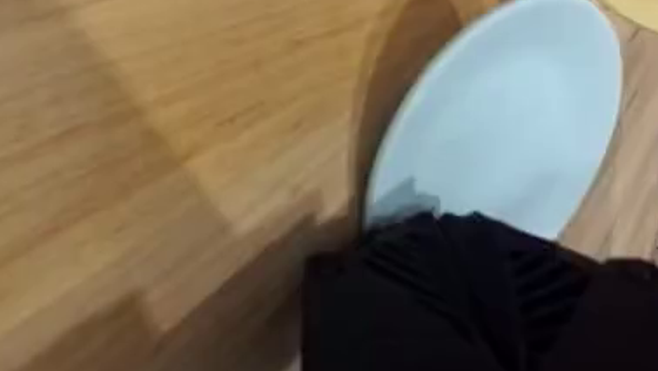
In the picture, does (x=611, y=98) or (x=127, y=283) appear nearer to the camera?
(x=127, y=283)

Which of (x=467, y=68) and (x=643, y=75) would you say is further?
(x=643, y=75)

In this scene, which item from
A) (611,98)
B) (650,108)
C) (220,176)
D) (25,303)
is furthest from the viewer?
(650,108)

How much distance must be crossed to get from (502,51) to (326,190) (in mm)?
67

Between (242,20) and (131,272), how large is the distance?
0.06 m

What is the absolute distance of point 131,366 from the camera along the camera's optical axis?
125 millimetres

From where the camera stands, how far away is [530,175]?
214 millimetres

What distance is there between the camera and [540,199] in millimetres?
221

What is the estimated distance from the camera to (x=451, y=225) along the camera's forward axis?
181 mm

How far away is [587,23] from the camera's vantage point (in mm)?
197

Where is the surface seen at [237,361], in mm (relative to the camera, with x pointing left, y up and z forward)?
(23, -43, 154)

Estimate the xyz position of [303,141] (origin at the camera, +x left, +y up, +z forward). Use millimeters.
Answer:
(7, 11, 160)

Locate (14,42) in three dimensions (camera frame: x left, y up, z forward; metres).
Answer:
(0.047, 0.021, 0.092)

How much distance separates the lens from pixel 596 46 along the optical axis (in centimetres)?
20.3

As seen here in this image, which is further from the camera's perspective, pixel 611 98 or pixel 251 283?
pixel 611 98

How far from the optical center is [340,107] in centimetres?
17.1

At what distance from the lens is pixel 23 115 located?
0.10 metres

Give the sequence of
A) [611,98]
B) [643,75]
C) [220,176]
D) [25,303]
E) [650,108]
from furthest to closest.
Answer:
[650,108]
[643,75]
[611,98]
[220,176]
[25,303]

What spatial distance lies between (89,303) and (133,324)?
0.01m

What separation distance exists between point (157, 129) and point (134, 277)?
0.095ft

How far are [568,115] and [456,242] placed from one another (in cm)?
6.8

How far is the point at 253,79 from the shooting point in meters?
0.14
